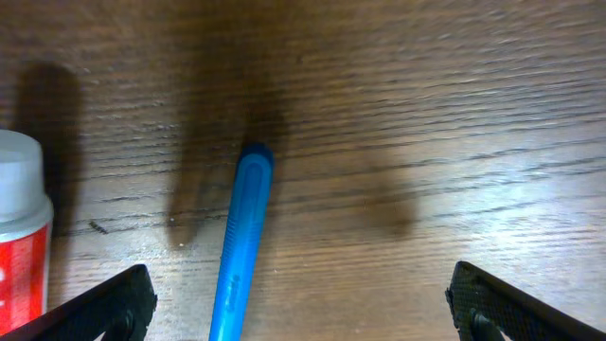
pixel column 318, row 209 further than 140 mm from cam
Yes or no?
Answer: no
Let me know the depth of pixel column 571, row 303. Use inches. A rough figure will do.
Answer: Its depth is about 5 in.
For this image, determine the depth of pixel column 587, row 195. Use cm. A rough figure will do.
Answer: Depth: 10 cm.
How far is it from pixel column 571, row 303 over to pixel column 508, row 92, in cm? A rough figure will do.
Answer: It comes to 10 cm.
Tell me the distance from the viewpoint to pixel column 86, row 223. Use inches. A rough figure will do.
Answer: 4 in or so.
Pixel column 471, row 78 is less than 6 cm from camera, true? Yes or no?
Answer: no
